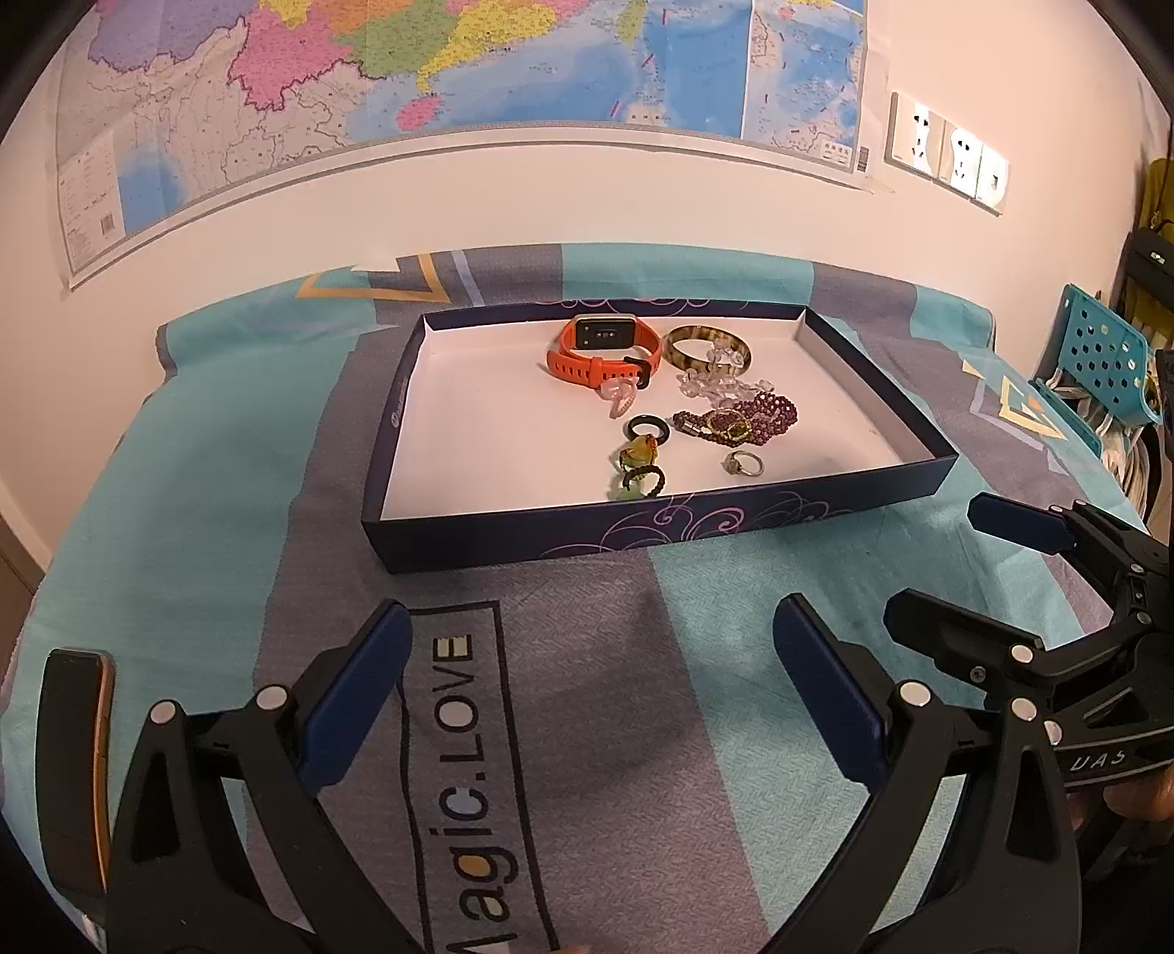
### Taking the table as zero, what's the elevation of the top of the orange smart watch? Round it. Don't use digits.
two centimetres

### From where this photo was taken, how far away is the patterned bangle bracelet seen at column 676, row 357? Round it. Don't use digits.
twenty-nine centimetres

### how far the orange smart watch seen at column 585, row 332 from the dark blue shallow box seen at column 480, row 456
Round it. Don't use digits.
twelve centimetres

